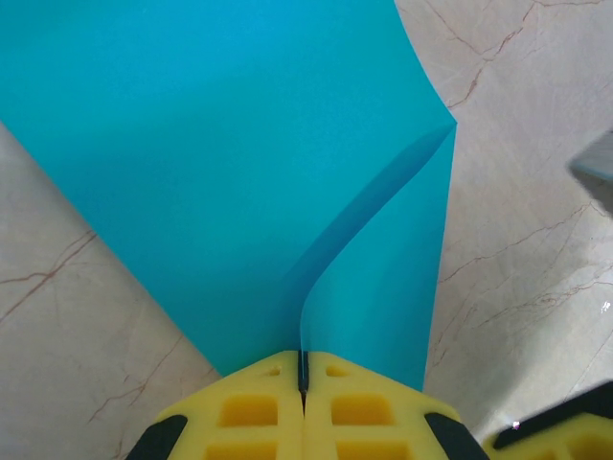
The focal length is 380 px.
**How far back from the lens is the spot at (x=272, y=159)? Roughly is fine. Tell me briefly.**
The spot at (x=272, y=159) has a depth from the camera of 87 mm.

**I'd like the distance from the camera to the spot at (x=69, y=19). Roughly is fine. Tell me briefly.**
The z-distance from the camera to the spot at (x=69, y=19) is 66 mm.

**At what distance from the camera does the spot at (x=39, y=220) appear? Roughly is fine. Tell me briefly.**
The depth of the spot at (x=39, y=220) is 67 mm.

